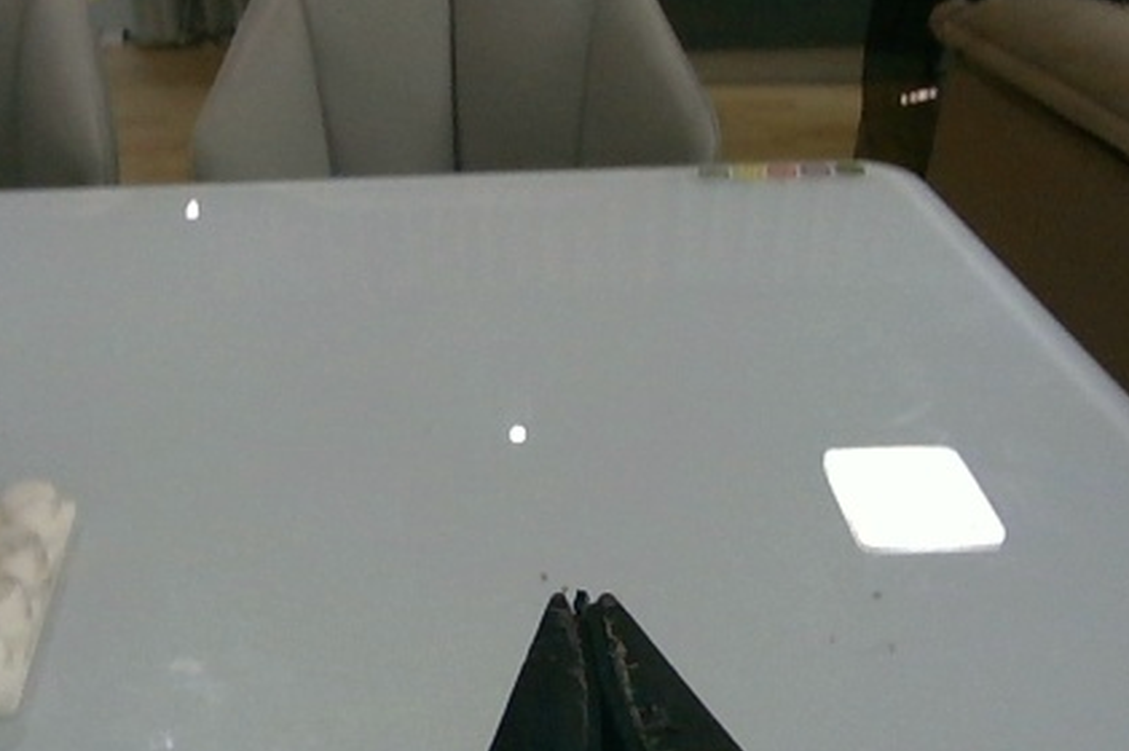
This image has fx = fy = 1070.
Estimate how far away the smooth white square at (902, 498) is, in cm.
53.5
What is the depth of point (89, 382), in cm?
64.3
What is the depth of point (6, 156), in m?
0.987
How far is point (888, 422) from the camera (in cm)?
58.6
